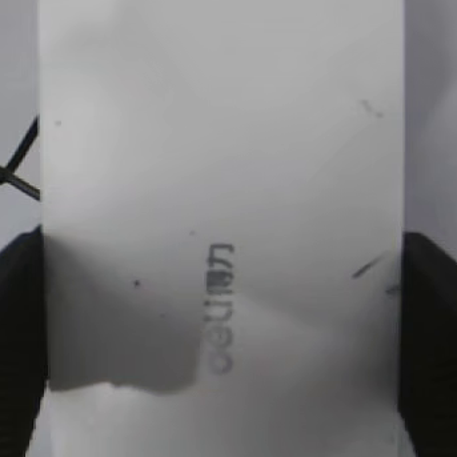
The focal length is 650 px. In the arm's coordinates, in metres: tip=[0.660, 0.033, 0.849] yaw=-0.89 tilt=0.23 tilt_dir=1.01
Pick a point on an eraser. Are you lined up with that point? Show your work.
Eraser: pixel (223, 136)
Going straight down, the gripper lands at: (218, 275)
Offset right in the picture ≈ 0.001 m
Offset up in the picture ≈ 0.029 m
Picture right, in the arm's axes = (cos(yaw), sin(yaw)) = (cos(-0.89), sin(-0.89)) = (0.629, -0.777)
Picture up, in the arm's axes = (-sin(yaw), cos(yaw)) = (0.777, 0.629)
Move = offset right · picture right + offset up · picture up = 0.001 · (0.629, -0.777) + 0.029 · (0.777, 0.629) = (0.023, 0.017) m
Target = tip + move = (0.660, 0.033) + (0.023, 0.017) = (0.683, 0.050) m
Length of the move = √(0.023² + 0.017²) = 0.029 m
Lined up (within 0.02 m)? 0.029 ≥ 0.02, so no
